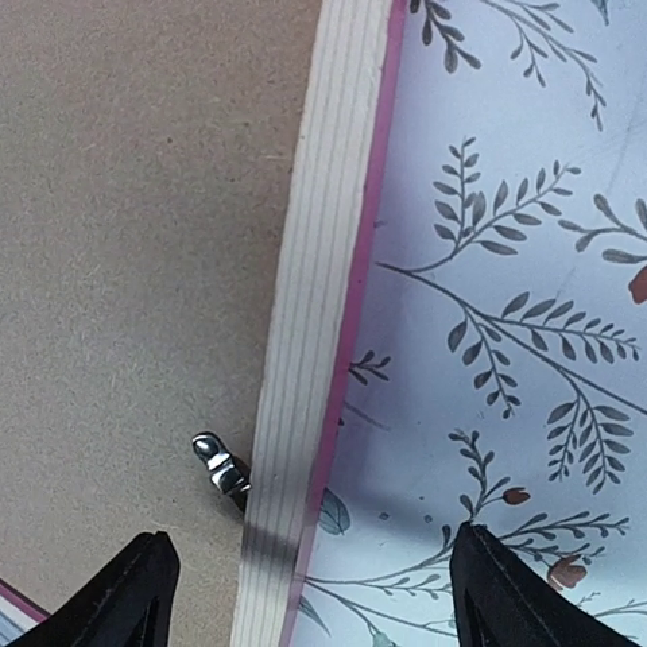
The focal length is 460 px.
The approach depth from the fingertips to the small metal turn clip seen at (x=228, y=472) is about 28 millimeters.
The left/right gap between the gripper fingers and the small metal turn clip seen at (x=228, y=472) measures 22 millimeters left.
